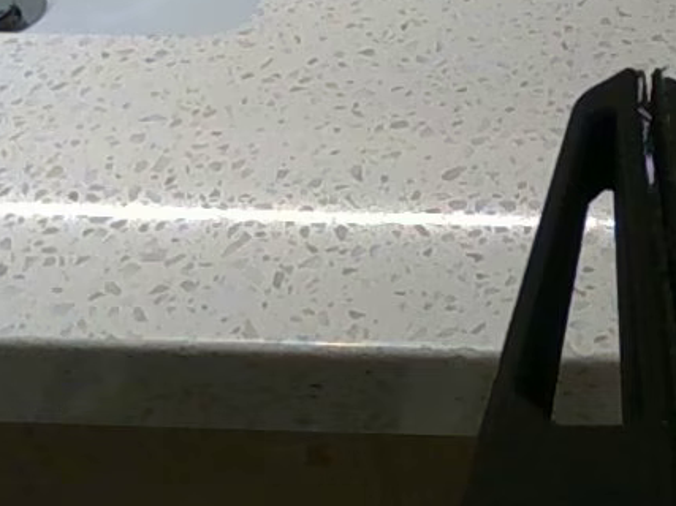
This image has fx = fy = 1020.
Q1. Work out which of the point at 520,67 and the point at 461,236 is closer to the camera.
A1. The nearer one is the point at 461,236.

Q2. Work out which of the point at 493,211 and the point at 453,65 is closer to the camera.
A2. The nearer one is the point at 493,211.

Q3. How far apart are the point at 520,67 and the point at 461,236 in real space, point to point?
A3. Roughly 7.2 centimeters in a straight line.

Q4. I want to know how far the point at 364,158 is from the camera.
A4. About 29.4 centimeters from the camera.

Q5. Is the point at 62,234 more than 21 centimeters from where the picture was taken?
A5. Yes.

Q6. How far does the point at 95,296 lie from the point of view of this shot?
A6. It's roughly 27.7 centimeters from the lens.

